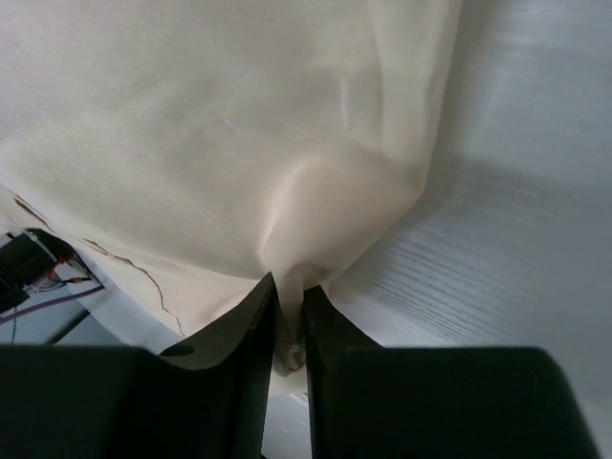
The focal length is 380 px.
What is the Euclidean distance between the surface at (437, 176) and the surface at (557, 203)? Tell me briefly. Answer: Straight line: 2.6 cm.
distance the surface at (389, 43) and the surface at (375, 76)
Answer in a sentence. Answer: They're about 0.8 cm apart.
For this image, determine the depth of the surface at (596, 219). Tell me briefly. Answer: 7.9 cm.
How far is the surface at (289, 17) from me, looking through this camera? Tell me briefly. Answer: Depth: 8.1 cm.
